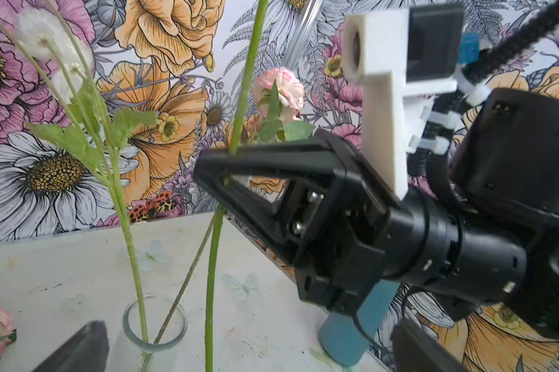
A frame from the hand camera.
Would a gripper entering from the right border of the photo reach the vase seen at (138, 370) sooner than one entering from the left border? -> No.
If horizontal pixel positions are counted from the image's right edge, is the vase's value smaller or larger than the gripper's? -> Larger.
